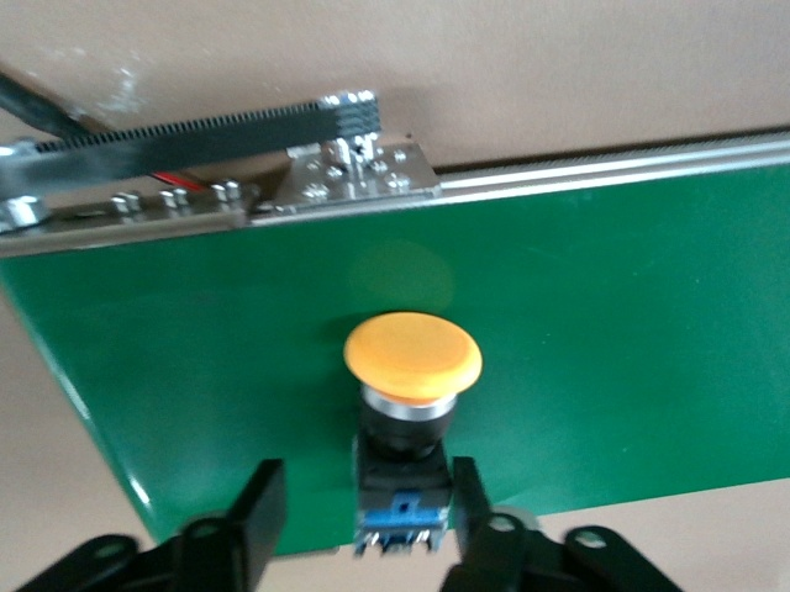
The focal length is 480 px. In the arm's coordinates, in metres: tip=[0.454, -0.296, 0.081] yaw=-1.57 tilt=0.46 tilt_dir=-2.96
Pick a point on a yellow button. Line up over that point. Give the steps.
Yellow button: pixel (411, 370)
Spot straight below the gripper: (368, 482)
Error right in the picture ≈ 0.014 m
Error up in the picture ≈ 0.052 m
Picture right, in the arm's axes = (cos(yaw), sin(yaw)) = (cos(-1.57), sin(-1.57)) = (0.001, -1.000)
Picture up, in the arm's axes = (-sin(yaw), cos(yaw)) = (1.000, 0.001)
Move = error right · picture right + error up · picture up = 0.014 · (0.001, -1.000) + 0.052 · (1.000, 0.001) = (0.052, -0.014) m
New position = tip + move = (0.454, -0.296) + (0.052, -0.014) = (0.506, -0.310) m
Length of the move = √(0.052² + (-0.014)²) = 0.054 m
Lined up before the move (within 0.02 m)? 0.054 ≥ 0.02, so no
